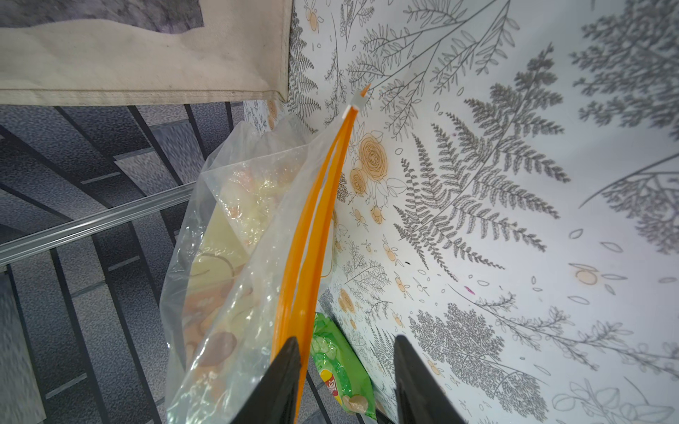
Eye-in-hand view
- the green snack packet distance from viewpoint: 49.5 cm
